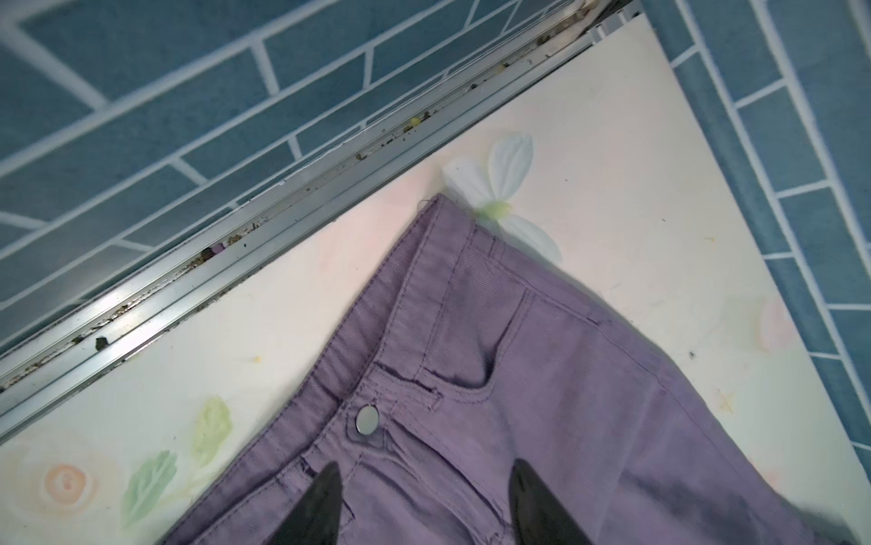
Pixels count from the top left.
Question: Is the gripper positioned right of where the button seen at column 367, row 417 is? Format: JSON
Answer: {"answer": true}

Question: Which way do we move the fabric seen at column 497, row 369 to line it up with the gripper, right or left in the photo? Format: JSON
Answer: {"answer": "left"}

